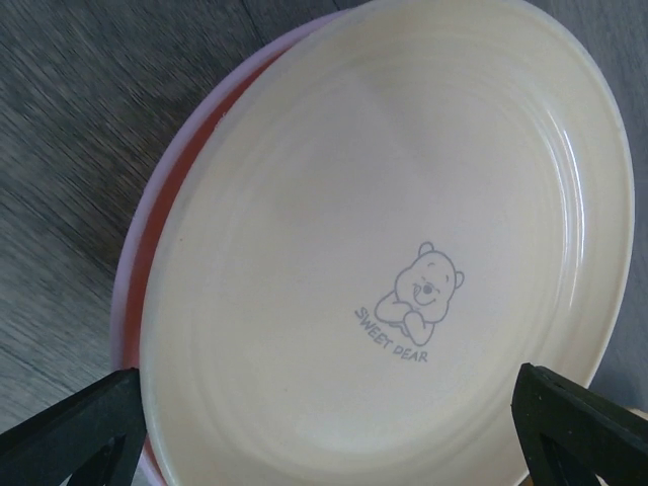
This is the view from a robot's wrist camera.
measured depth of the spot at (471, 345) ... 0.181 m
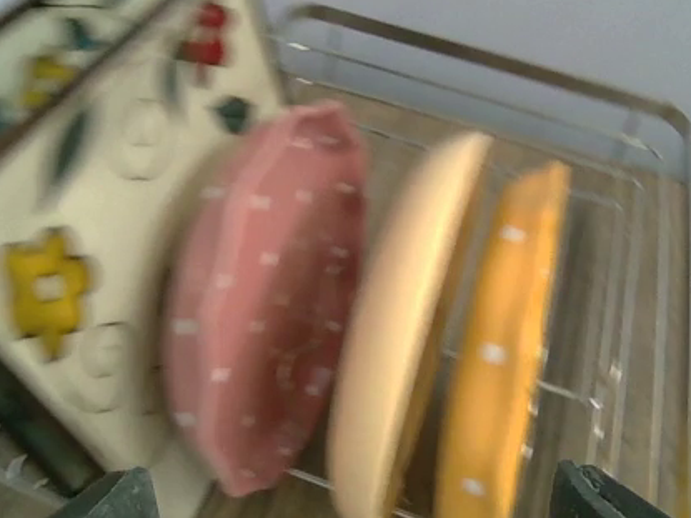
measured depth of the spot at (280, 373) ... 0.344 m
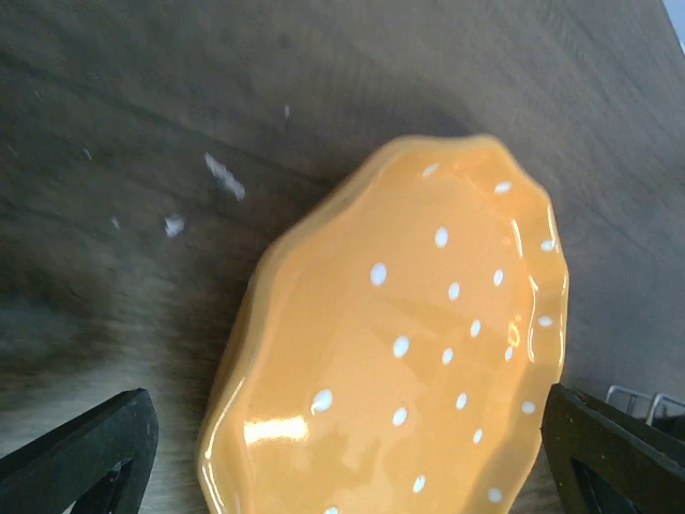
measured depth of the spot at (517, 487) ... 0.215 m
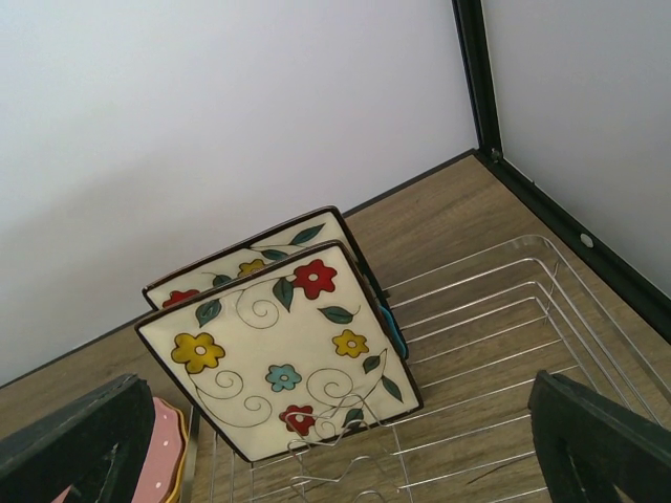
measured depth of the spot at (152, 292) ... 0.399 m
